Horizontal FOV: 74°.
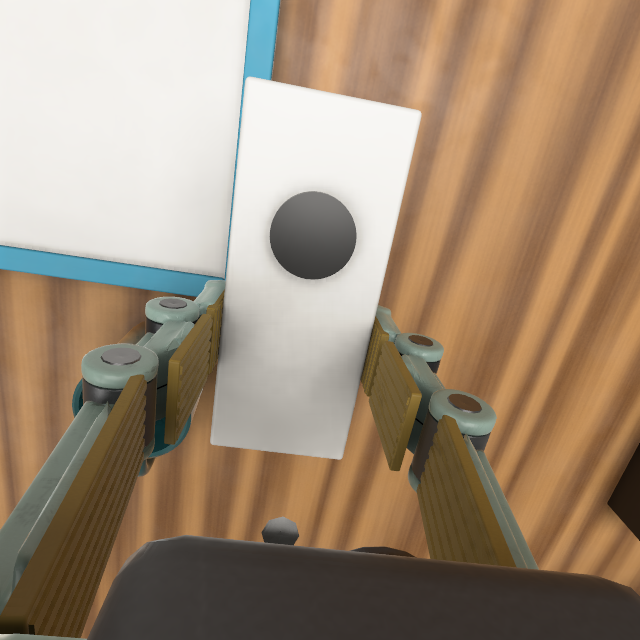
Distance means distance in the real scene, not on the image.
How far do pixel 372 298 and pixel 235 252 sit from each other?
64 mm

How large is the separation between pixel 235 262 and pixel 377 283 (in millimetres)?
63

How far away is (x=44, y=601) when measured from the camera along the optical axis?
0.206 feet

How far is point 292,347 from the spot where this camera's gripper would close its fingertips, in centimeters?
0.6

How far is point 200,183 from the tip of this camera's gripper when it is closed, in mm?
160

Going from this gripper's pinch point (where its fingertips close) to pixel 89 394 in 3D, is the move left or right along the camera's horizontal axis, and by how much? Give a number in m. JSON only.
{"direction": "left", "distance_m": 0.054}

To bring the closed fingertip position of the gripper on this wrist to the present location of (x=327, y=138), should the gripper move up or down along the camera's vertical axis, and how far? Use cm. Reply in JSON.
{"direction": "up", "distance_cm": 8.1}

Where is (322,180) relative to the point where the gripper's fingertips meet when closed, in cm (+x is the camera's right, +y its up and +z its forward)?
(1.3, 6.6, -3.1)

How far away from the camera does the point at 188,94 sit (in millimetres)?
280

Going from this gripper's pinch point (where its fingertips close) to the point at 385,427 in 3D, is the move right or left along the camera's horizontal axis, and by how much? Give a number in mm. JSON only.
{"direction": "right", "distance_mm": 37}

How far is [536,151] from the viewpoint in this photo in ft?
1.025

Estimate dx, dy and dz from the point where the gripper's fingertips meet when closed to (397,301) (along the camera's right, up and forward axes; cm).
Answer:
(7.6, 2.5, 14.6)

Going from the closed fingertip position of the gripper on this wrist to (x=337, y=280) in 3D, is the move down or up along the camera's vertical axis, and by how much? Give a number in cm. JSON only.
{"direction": "up", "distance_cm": 2.7}

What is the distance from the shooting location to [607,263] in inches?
13.69

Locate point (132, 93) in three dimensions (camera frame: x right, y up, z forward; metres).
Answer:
(-0.123, 0.148, 0.278)

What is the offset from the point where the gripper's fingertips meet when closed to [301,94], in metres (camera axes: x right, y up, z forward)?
(0.005, 0.096, -0.042)

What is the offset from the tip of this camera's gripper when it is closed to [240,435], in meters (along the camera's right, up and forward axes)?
(-0.029, -0.050, 0.011)

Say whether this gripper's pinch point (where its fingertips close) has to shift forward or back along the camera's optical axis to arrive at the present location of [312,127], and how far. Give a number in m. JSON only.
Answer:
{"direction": "back", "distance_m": 0.038}

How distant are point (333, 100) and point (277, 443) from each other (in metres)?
0.161

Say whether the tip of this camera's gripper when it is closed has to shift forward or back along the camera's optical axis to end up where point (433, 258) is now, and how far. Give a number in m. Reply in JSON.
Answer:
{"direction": "forward", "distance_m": 0.134}
